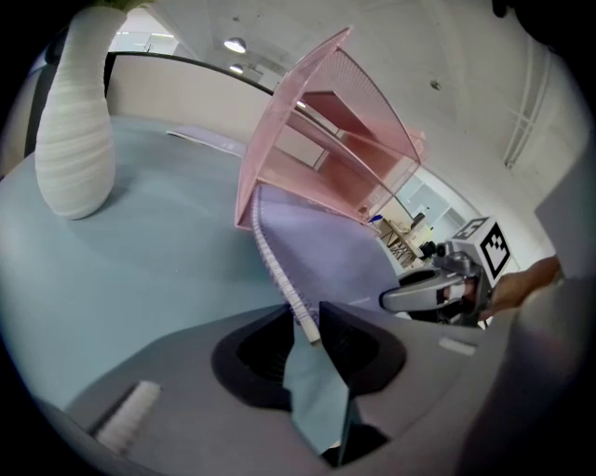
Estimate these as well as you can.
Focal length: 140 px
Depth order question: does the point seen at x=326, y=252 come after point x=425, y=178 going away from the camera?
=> no
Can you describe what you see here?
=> In a wide fisheye view, my gripper is at the bottom, a pink organizer with dividers is tilted over a table with a flat lavender surface beneath it, a white vase stands on the left, and another gripper with a black-and-white marker cube is on the right.
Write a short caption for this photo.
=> A pink organizer is tilted above a blue-grey table beside a white ribbed vase.
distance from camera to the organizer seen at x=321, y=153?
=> 17.8 inches
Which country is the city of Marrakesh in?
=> Morocco
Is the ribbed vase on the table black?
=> No, it's white.
